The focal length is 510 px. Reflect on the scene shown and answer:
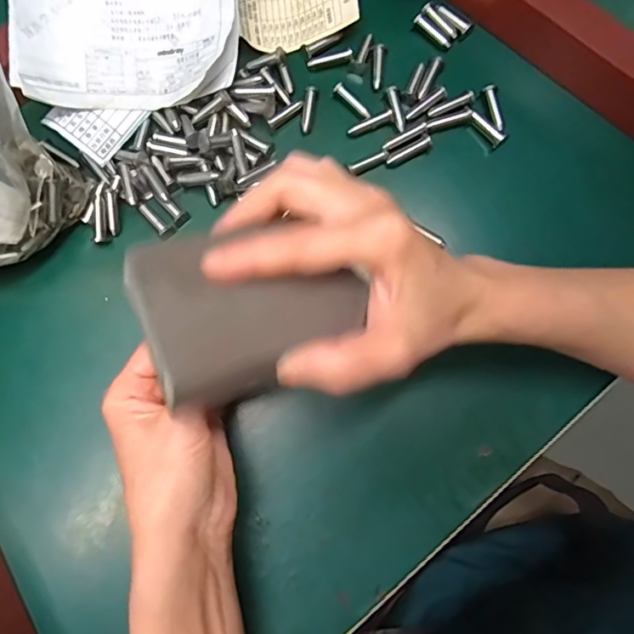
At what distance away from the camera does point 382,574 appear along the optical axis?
11.83 inches

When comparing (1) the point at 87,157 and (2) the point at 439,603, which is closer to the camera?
(1) the point at 87,157

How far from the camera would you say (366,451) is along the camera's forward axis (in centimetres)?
31.7

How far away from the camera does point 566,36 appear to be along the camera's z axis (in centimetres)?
32.0

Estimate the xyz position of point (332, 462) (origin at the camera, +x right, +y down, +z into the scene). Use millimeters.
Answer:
(7, 84, 315)

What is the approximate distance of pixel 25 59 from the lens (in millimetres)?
288

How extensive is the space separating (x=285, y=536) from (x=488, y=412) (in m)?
0.136

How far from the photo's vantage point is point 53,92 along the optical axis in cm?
29.8

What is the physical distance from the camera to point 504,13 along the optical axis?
340 millimetres

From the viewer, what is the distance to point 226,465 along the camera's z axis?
0.268m

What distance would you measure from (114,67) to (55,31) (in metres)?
0.041

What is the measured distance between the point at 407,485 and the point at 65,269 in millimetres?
254

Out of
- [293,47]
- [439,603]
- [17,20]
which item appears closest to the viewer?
[17,20]

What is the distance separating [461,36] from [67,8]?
0.265m

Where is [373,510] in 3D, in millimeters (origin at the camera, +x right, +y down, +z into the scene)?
(30, 109, 311)

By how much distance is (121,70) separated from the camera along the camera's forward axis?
318 mm

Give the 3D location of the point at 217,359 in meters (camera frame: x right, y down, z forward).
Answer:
(-0.040, 0.016, 0.204)

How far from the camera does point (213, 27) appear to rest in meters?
0.311

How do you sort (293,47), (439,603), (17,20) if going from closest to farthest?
(17,20)
(293,47)
(439,603)

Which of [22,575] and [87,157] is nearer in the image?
[22,575]

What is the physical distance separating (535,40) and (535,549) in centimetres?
34.1

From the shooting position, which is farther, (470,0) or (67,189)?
(470,0)

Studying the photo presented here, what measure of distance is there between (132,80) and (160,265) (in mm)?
184
